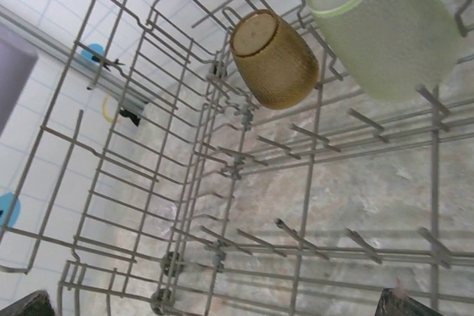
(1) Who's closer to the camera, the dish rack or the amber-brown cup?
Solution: the amber-brown cup
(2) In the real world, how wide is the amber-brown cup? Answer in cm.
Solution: 6.5 centimetres
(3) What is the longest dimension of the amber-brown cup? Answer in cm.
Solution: 9.6 centimetres
